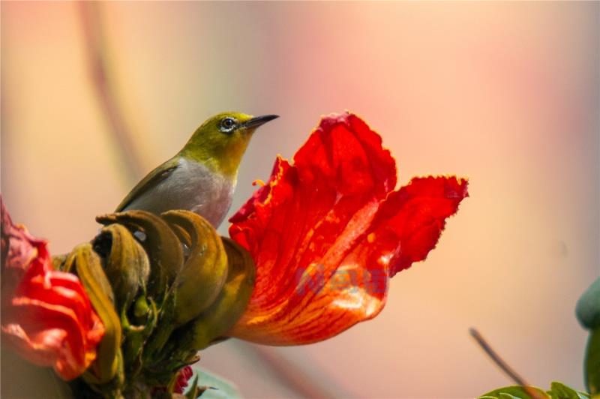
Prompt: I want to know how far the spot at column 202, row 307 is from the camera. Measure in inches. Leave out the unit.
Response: 14.8

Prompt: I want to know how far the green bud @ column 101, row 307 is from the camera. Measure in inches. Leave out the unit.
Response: 14.0

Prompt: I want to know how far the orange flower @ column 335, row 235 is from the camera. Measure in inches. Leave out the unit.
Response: 15.8

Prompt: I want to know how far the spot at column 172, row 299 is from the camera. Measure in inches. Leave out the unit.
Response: 14.7

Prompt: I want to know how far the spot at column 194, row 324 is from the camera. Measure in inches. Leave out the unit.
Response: 14.8

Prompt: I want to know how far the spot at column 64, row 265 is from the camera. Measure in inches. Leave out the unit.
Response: 14.3

